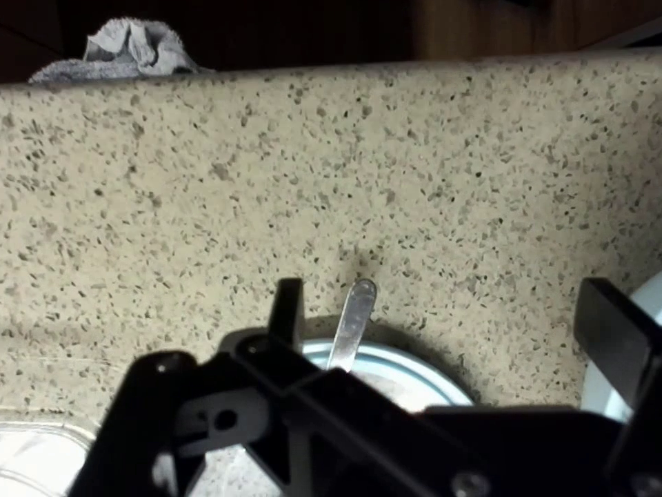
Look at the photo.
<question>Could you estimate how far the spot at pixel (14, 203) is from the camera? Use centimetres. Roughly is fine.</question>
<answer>It's roughly 24 cm from the lens.</answer>
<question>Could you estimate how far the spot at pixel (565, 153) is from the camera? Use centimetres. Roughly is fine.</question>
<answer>It's roughly 25 cm from the lens.</answer>
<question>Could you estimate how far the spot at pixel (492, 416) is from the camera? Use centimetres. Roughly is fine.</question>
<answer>It's roughly 9 cm from the lens.</answer>
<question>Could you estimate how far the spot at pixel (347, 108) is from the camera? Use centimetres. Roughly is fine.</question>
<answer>It's roughly 24 cm from the lens.</answer>
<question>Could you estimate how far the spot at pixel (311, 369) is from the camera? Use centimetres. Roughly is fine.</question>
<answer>It's roughly 11 cm from the lens.</answer>
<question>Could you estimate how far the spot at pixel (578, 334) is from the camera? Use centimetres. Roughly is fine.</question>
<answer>It's roughly 16 cm from the lens.</answer>
